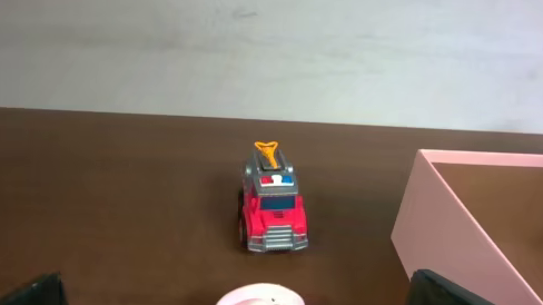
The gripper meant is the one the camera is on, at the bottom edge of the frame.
Distance from the claw tips to the red toy truck is estimated at ten inches.
